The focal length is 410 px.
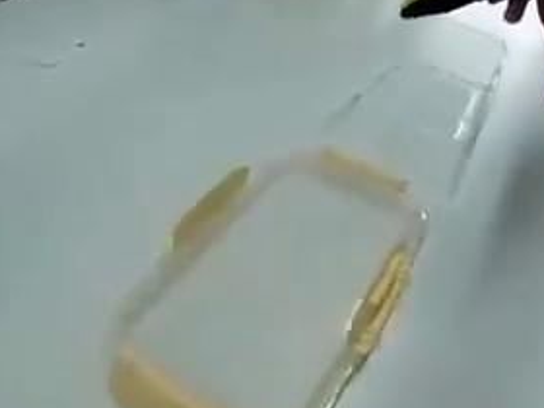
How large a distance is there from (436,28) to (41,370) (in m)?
0.638

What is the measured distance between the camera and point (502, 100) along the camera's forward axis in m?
0.391

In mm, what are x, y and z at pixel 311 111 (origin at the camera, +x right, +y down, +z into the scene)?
(32, -77, 334)

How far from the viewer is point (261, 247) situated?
0.225 m

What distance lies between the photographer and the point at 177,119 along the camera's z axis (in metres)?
0.321

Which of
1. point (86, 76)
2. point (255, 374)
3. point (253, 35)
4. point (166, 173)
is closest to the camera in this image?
point (255, 374)

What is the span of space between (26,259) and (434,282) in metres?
0.237

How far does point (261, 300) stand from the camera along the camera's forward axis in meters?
0.200

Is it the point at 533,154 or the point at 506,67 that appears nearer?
the point at 533,154

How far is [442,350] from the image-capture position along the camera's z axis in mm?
179

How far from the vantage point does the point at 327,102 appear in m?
0.348

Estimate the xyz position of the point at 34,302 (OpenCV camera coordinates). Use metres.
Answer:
(-0.131, 0.050, 0.193)

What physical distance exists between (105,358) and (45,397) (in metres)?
0.037

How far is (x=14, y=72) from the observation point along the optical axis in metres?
0.418

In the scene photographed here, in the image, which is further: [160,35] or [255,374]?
[160,35]

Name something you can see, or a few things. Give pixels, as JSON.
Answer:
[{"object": "clear container", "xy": [272, 306]}]

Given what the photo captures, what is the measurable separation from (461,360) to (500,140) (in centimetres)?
23.1

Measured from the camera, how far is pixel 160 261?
216mm
